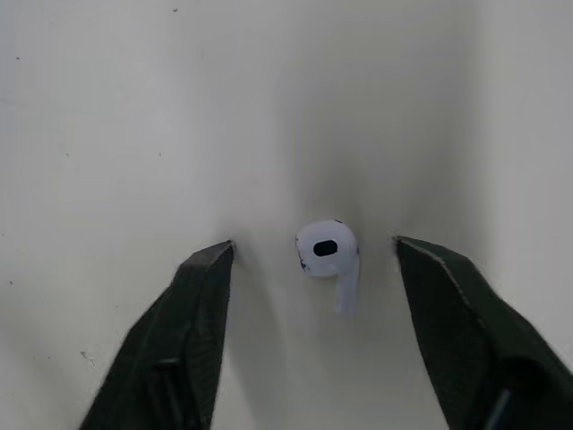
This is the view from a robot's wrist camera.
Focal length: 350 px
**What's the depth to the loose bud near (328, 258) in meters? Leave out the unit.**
0.101

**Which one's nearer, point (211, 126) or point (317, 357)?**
point (211, 126)

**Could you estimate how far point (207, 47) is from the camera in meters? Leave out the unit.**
0.085

